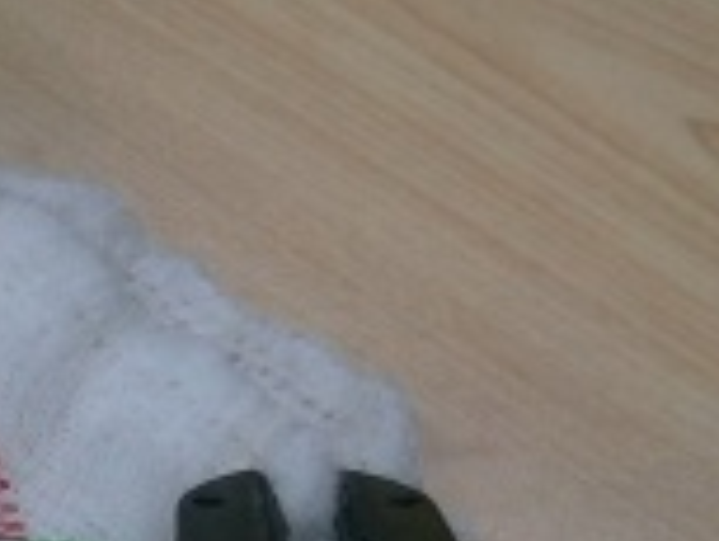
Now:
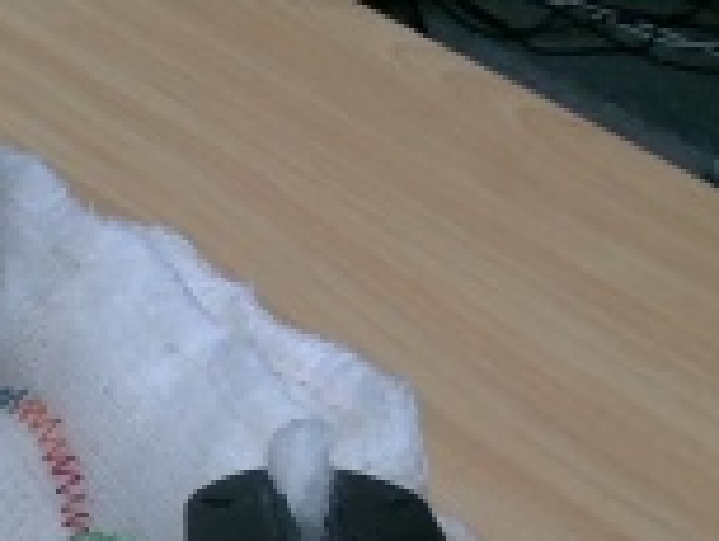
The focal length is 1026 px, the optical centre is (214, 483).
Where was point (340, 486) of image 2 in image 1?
on the gripper
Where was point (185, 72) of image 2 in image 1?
out of view
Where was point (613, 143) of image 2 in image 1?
out of view
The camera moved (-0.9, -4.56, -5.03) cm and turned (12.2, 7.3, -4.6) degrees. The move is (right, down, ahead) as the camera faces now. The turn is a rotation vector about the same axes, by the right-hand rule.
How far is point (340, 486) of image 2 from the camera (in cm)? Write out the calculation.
Same point in image 1: it moves with the camera, so can't triangulate
Estimated depth ≈ 9.7 cm
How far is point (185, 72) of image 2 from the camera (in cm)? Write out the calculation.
Same point in image 1: out of view, so can't triangulate
Estimated depth ≈ 31.7 cm
